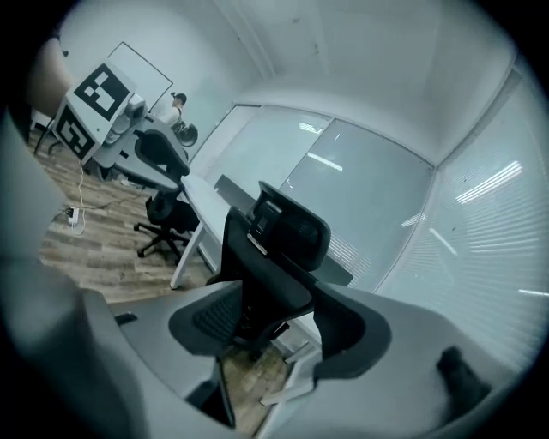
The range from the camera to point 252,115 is 1900 millimetres.
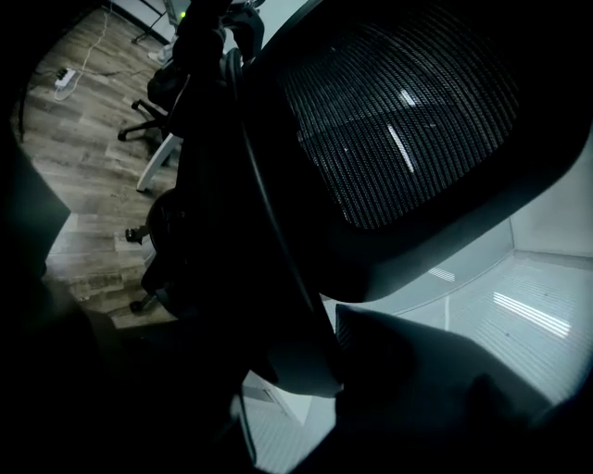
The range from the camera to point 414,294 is 657 millimetres.
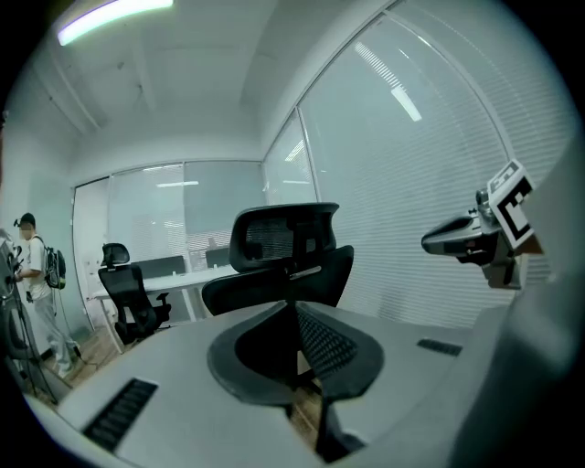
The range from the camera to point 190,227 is 1683 millimetres.
